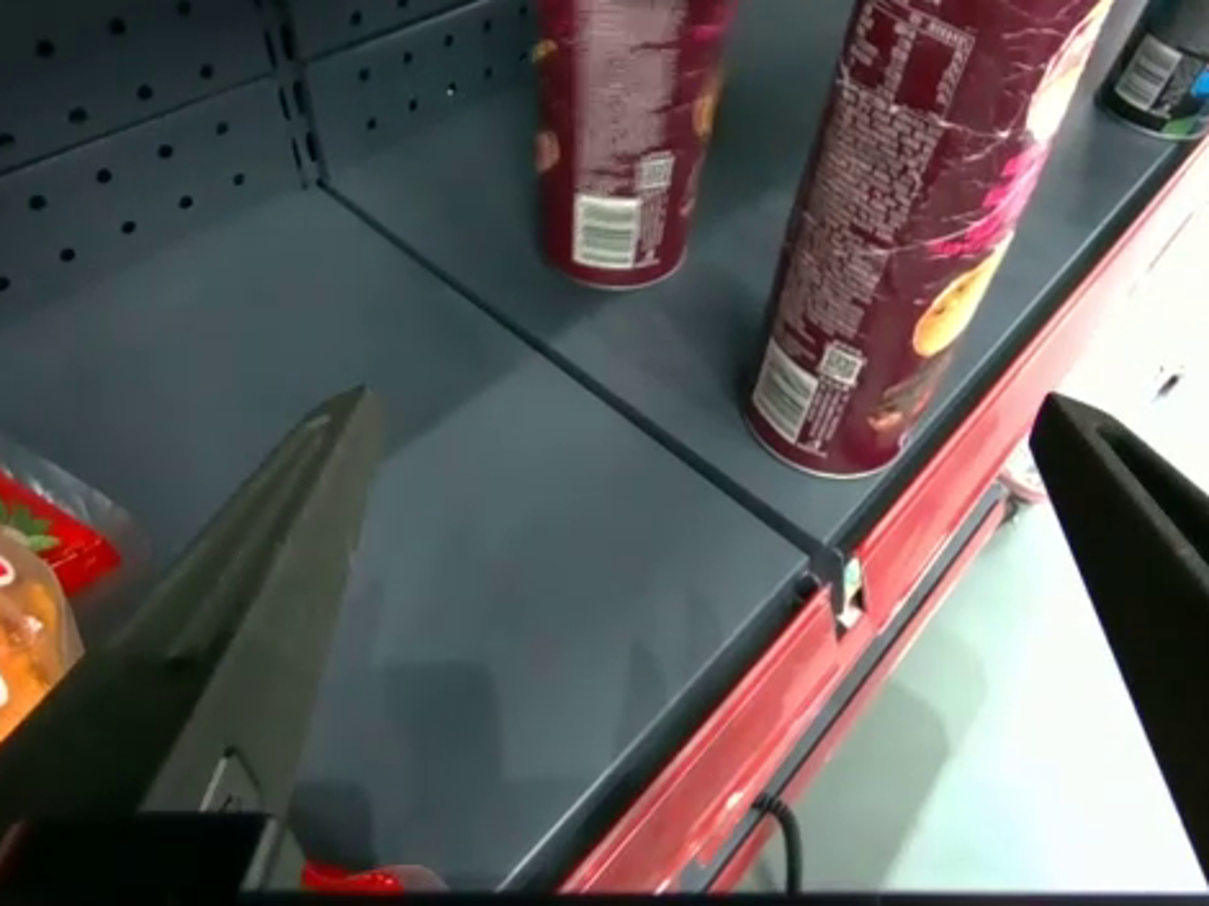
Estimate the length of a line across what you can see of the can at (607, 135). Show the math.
Physical span ≈ 6.4 cm
Opposite edges: (538, 135), (708, 135)
Span in the image = 708 - 538 = 170 px
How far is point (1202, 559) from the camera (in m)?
0.10
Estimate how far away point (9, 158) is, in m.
0.29
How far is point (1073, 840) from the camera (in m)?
1.17
